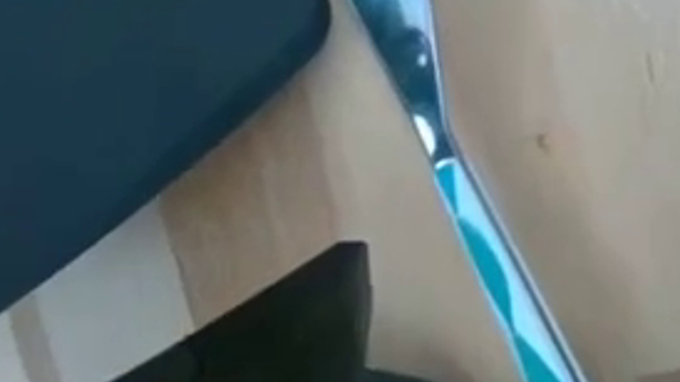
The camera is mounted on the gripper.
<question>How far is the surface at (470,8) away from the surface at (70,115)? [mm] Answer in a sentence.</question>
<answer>Between the surface at (470,8) and the surface at (70,115), the distance is 78 millimetres.</answer>
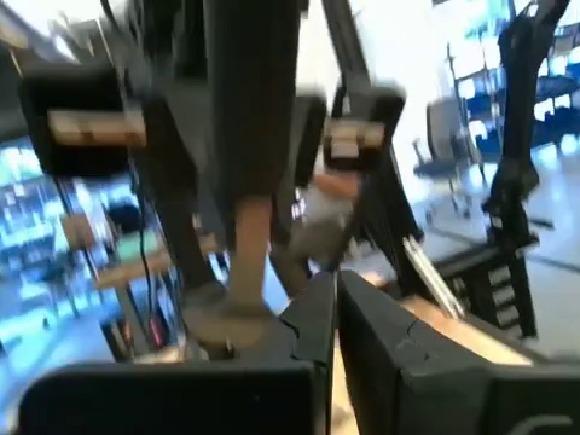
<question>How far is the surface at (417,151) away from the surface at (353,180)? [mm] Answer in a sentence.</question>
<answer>Between the surface at (417,151) and the surface at (353,180), the distance is 4133 millimetres.</answer>
